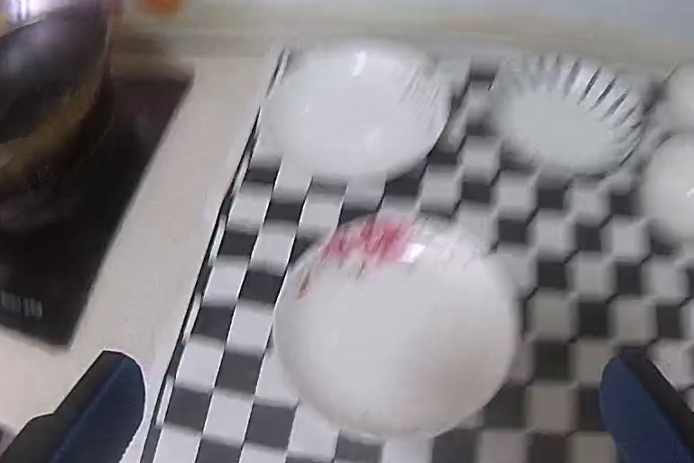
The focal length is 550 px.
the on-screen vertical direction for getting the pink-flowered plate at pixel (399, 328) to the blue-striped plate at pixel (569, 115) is up
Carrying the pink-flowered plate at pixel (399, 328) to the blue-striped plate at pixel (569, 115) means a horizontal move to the right in the frame.
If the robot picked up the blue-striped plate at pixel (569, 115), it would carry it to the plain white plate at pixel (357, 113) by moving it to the left in the frame.
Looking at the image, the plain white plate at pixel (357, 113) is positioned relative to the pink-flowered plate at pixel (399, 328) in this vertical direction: up.
